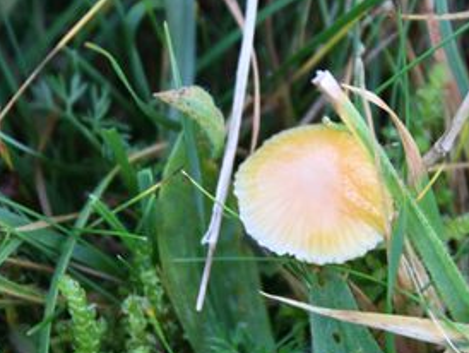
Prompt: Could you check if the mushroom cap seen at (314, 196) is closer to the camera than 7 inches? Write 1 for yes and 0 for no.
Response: 0

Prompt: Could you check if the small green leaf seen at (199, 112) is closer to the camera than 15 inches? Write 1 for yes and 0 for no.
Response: 1

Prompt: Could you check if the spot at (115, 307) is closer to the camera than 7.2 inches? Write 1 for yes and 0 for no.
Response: 0

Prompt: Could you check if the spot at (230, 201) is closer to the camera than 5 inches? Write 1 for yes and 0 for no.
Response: 0

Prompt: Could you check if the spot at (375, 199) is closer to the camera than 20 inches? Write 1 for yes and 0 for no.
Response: 1

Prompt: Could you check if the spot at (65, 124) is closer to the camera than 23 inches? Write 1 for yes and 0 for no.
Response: 1

